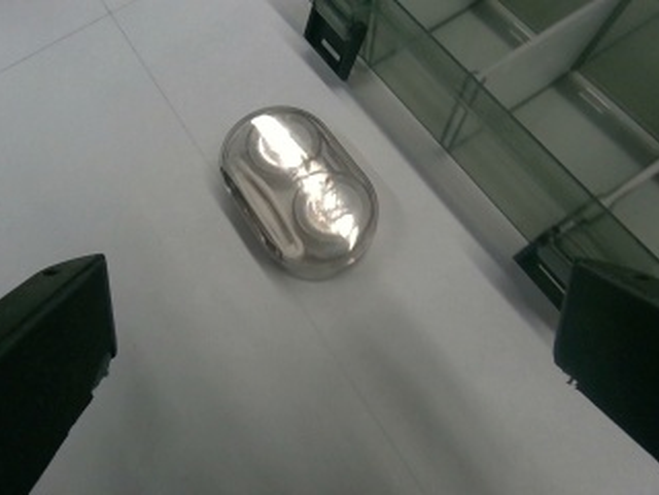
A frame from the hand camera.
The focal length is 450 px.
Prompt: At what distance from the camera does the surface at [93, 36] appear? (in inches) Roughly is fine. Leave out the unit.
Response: 8

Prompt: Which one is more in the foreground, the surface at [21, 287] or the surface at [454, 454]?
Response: surface at [21, 287]

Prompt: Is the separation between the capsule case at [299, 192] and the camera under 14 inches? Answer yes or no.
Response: Yes.

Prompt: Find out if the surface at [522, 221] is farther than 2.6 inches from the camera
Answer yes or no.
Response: Yes.

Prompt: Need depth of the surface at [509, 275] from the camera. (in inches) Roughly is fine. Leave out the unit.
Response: 6

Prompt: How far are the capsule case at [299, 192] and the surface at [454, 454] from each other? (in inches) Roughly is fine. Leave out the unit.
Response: 4

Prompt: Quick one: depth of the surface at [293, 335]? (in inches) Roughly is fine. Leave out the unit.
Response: 6

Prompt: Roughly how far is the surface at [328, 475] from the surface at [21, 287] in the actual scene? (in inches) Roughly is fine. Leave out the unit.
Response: 4

